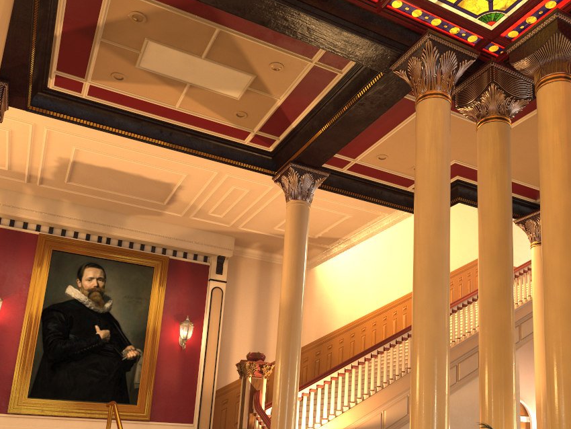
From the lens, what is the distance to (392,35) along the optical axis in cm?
628

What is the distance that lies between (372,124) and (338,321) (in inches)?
282

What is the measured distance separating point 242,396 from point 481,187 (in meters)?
4.96

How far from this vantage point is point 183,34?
22.5ft

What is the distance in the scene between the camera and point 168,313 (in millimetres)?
12366

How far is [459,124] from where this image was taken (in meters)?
8.03

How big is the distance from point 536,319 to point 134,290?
784 cm

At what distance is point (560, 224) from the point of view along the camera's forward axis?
16.6ft

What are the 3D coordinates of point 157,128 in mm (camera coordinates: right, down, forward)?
(-1787, -1163, 8583)

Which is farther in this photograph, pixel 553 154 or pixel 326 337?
pixel 326 337

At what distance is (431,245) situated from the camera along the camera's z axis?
5404 millimetres

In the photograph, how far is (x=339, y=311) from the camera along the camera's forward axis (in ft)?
47.1

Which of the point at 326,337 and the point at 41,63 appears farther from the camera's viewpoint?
the point at 326,337

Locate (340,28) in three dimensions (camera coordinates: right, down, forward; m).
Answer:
(0.53, -1.80, 6.07)

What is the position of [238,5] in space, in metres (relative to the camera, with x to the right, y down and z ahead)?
(-0.46, -1.93, 5.90)

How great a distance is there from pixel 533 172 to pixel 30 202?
9061 mm

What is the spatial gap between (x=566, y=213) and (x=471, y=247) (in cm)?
1221

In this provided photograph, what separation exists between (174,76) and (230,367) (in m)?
7.23

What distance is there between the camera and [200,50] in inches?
279

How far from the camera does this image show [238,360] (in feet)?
42.3

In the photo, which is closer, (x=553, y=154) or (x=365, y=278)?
(x=553, y=154)

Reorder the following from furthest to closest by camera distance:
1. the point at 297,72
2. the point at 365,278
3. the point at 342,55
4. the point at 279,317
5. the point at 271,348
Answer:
1. the point at 365,278
2. the point at 271,348
3. the point at 279,317
4. the point at 297,72
5. the point at 342,55

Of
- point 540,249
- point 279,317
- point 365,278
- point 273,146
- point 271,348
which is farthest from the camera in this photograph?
point 365,278
